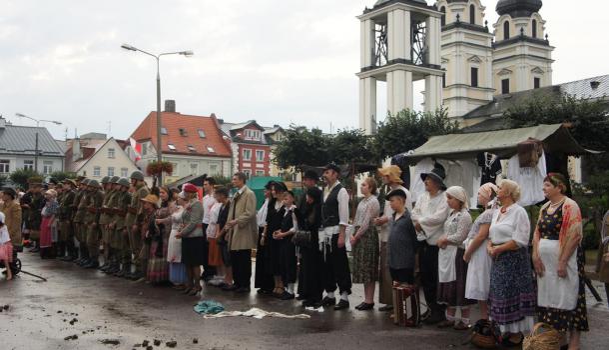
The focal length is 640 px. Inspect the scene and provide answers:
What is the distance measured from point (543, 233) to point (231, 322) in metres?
4.10

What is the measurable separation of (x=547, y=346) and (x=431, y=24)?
54.9m

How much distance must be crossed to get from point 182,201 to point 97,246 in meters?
4.43

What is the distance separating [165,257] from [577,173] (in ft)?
159

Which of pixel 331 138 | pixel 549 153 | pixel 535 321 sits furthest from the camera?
pixel 331 138

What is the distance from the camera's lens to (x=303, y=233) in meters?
9.71

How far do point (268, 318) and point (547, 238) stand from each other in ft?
12.8

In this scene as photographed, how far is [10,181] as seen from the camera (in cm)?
6072

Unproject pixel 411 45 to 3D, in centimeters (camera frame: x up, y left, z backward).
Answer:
(1178, -978, -5797)

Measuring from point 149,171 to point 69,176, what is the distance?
41.1 metres

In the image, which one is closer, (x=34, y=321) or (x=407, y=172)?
(x=34, y=321)

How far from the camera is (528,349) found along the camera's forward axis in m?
6.30

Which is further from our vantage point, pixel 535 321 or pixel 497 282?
pixel 535 321

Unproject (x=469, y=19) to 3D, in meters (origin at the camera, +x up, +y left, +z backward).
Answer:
(17.42, -18.54, -71.38)

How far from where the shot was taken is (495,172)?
39.3ft

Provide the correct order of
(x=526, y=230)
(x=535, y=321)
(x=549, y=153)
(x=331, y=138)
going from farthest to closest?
(x=331, y=138) > (x=549, y=153) > (x=535, y=321) > (x=526, y=230)

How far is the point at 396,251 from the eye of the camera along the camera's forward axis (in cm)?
848

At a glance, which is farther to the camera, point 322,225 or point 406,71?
point 406,71

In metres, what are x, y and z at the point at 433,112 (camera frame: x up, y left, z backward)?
(5.57, -11.53, -56.75)

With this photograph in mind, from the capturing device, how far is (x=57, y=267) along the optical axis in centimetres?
1458

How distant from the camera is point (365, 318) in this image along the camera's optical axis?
8.70m

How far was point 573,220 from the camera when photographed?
6.41m

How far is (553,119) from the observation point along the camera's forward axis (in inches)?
1531
